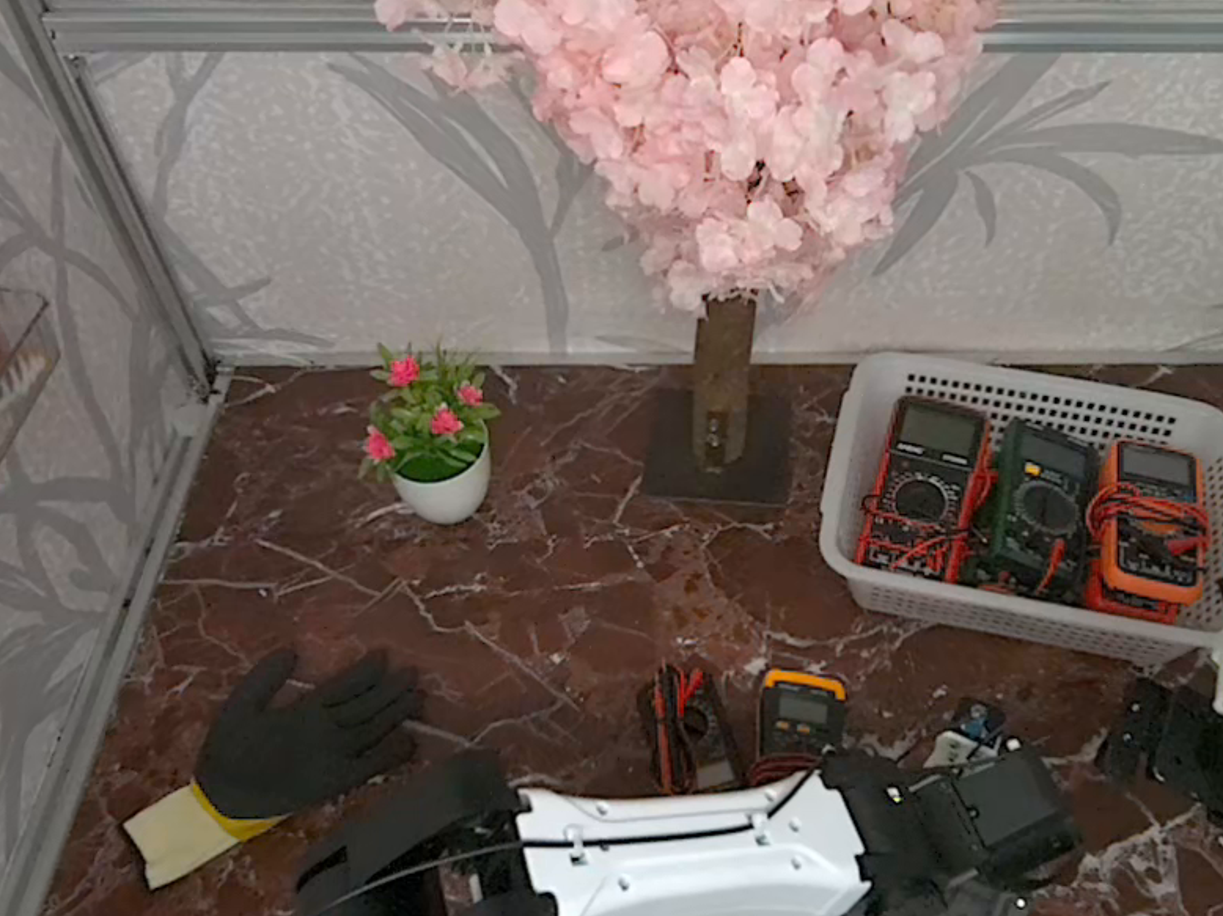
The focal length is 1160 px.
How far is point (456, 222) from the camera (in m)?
1.141
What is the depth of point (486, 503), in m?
1.109
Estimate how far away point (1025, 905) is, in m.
0.734
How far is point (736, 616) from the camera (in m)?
1.035
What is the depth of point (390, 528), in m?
1.099
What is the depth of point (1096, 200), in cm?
113.4
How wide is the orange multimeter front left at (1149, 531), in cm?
10.1
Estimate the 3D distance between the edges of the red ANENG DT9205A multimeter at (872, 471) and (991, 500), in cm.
10.7
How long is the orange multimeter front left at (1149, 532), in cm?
16.9
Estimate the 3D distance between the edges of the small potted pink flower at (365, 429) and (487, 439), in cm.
10.5
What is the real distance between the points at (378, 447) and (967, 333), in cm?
63.0
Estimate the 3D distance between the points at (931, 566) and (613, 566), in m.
0.292
